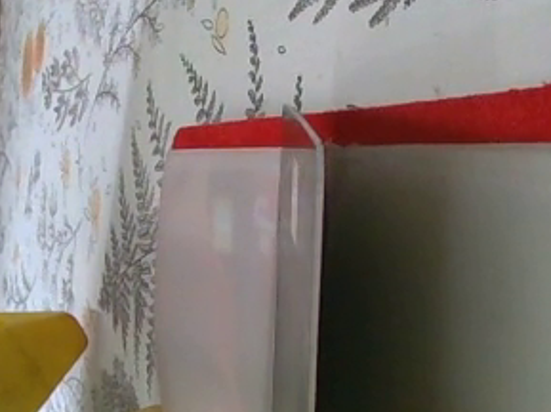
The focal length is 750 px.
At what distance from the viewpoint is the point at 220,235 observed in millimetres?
139

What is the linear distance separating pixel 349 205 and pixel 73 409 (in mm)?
229

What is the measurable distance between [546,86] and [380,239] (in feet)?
0.106

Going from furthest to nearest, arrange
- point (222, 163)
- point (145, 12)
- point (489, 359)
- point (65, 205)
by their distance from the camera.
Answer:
point (65, 205), point (145, 12), point (222, 163), point (489, 359)

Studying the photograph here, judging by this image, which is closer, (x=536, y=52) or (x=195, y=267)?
(x=536, y=52)

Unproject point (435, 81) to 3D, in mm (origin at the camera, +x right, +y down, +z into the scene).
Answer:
(23, -18, 106)

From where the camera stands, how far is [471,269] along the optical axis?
0.088 metres

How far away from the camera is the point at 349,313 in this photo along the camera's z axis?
113 mm

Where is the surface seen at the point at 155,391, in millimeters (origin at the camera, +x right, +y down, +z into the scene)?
(-34, 53, 214)

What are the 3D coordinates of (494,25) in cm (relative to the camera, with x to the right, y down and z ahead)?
(2.9, -2.4, 9.6)

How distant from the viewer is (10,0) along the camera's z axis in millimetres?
519

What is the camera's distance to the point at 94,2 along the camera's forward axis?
295 mm

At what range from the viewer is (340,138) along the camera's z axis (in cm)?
12.2

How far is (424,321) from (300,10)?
0.235ft

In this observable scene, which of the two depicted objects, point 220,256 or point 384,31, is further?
point 220,256

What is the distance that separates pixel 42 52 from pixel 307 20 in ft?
0.948

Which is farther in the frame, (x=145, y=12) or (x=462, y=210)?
(x=145, y=12)

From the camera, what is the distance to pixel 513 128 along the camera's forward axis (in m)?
0.087

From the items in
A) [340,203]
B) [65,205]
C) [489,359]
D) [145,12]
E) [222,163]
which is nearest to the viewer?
[489,359]

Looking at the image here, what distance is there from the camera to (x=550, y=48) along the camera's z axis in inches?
3.42

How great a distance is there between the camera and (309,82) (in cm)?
13.9

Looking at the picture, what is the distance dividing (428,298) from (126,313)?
0.162 m

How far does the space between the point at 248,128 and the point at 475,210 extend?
60 millimetres
